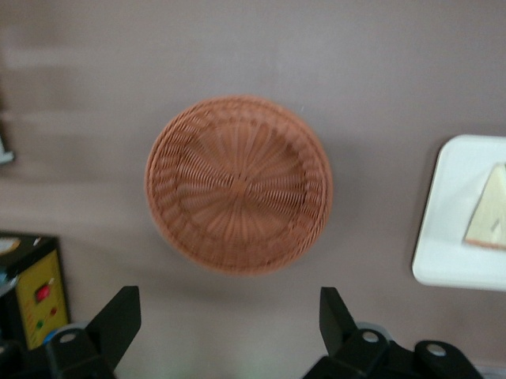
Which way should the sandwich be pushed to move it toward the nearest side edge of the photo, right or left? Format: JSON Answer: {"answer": "right"}
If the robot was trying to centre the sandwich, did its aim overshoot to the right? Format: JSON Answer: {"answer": "no"}
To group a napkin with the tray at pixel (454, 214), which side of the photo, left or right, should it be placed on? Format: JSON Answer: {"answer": "right"}
